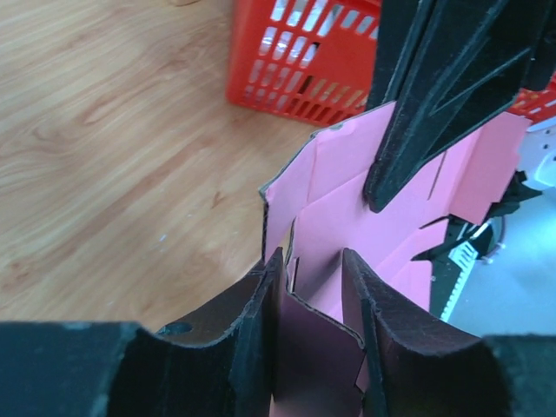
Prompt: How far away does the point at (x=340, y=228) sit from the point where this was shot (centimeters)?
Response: I'd estimate 13.0 cm.

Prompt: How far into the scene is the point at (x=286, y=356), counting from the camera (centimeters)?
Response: It's about 10.8 cm away.

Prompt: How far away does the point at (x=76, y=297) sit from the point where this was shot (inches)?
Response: About 14.3 in.

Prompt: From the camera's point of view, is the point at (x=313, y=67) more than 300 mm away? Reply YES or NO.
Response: YES

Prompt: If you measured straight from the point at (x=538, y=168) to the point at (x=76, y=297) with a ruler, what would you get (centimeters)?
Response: approx 50.6 cm

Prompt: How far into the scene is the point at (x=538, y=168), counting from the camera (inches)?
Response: Estimated at 16.0 in.

